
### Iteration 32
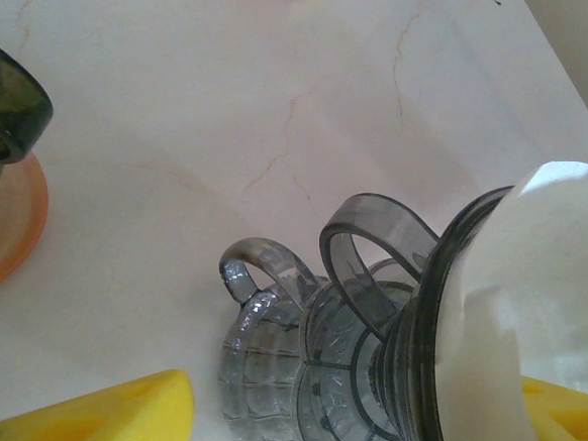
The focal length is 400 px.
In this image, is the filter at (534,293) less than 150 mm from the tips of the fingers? Yep

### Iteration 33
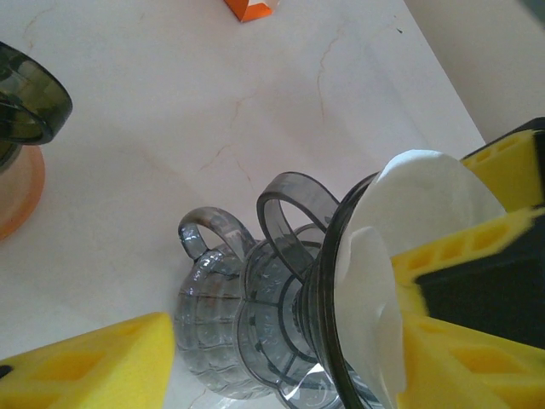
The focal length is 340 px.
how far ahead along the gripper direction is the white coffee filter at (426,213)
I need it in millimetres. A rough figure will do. Approx. 38 mm
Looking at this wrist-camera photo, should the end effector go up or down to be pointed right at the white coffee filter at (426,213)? Up
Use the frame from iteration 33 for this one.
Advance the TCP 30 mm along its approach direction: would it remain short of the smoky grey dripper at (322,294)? Nope
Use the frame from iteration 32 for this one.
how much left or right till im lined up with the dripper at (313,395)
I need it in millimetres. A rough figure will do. Left 5 mm
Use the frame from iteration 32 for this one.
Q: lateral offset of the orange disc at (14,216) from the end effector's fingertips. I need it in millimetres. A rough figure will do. Left 151 mm
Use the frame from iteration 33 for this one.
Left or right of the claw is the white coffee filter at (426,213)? Right
